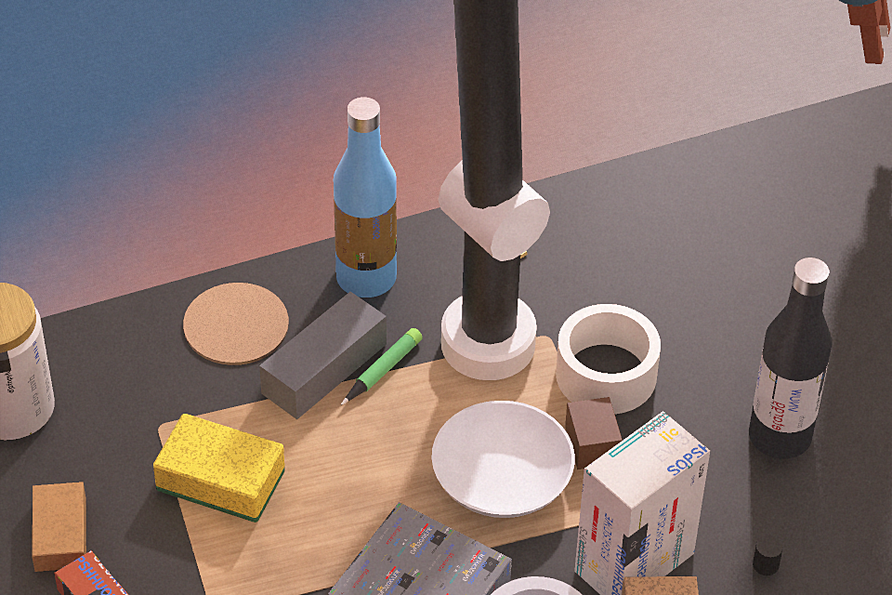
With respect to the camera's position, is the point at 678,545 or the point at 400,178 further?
the point at 400,178

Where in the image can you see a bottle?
(365,206)

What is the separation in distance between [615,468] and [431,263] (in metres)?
0.431

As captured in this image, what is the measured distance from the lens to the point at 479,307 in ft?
7.397

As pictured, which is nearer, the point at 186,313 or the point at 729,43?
the point at 186,313

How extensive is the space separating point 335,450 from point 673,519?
0.341 m

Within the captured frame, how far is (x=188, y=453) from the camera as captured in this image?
2196 millimetres

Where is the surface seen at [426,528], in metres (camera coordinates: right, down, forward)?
(-0.017, 0.204, 2.133)

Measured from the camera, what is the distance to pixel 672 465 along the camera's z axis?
2052mm

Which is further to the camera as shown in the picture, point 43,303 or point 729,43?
point 729,43

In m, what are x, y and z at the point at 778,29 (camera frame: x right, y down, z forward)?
(0.540, -0.435, 3.913)

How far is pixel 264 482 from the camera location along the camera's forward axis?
217.8cm

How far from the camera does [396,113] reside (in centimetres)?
377.3

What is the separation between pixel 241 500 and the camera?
2.175m

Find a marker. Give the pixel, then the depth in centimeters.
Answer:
(384, 363), 230.1 centimeters

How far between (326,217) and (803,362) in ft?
5.151

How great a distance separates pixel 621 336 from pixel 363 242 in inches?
10.40

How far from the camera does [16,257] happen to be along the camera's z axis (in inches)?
140.31

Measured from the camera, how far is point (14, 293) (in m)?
2.188
